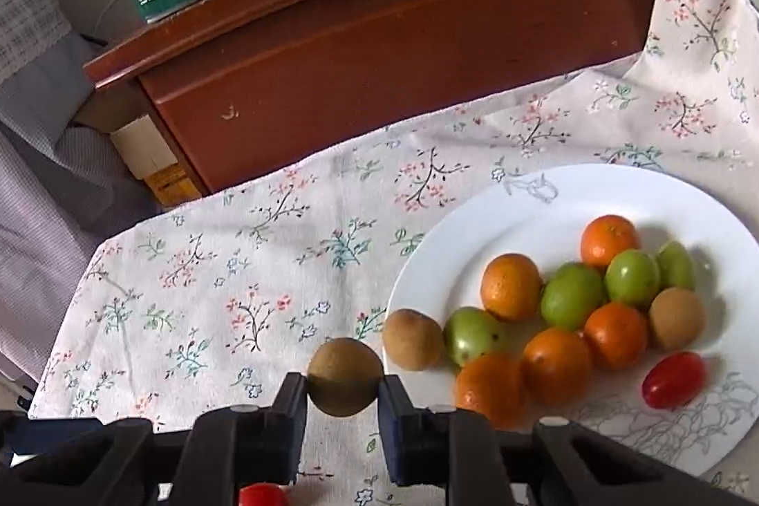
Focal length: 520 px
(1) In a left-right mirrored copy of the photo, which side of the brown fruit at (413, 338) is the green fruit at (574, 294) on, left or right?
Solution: left
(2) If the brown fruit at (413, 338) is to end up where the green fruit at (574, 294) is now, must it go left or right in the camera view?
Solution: right
